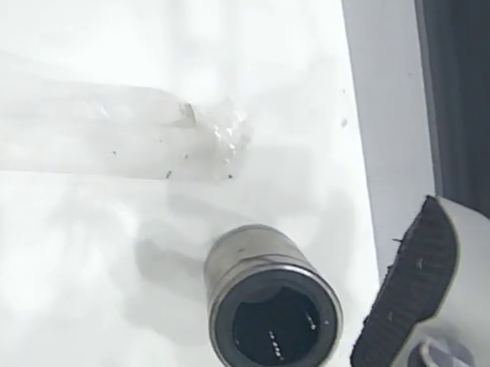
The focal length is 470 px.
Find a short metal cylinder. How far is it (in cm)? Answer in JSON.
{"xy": [274, 317], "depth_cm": 19.0}
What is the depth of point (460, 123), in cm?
76.3
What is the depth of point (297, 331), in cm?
18.8
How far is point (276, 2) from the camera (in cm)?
22.3
